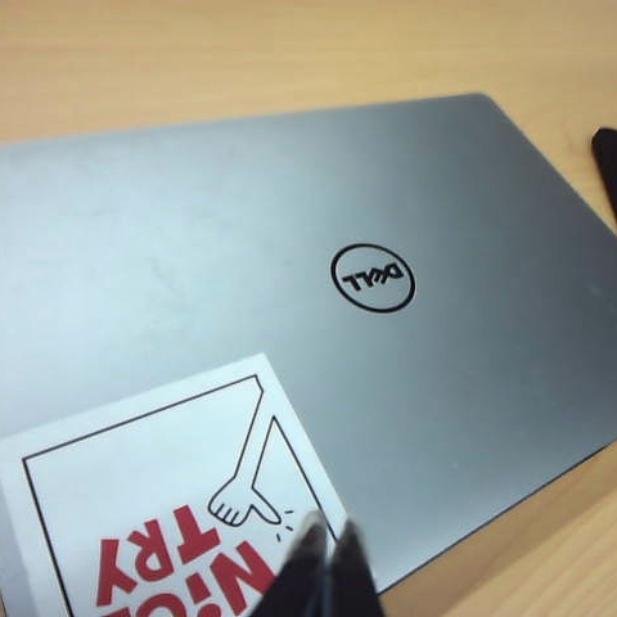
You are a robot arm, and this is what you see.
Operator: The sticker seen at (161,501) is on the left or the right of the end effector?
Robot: left
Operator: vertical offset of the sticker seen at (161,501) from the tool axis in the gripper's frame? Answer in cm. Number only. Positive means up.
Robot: -6.3
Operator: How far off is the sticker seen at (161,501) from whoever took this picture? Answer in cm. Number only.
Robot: 18.5
